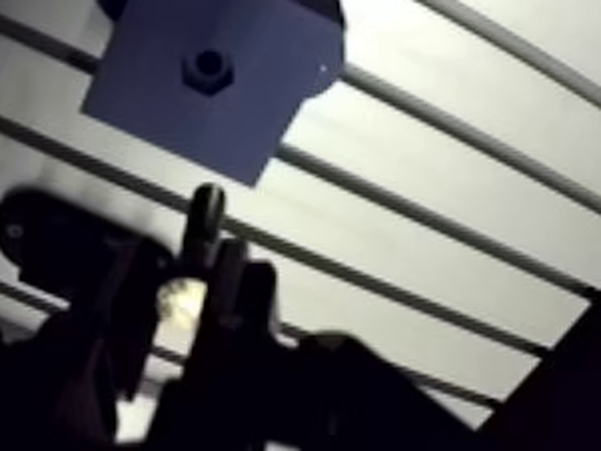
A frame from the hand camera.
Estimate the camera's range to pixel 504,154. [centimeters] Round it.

38

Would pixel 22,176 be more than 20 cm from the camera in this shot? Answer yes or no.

yes

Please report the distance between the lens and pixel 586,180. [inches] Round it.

15

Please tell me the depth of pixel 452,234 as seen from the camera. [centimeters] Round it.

40

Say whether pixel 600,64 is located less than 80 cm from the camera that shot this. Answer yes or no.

yes

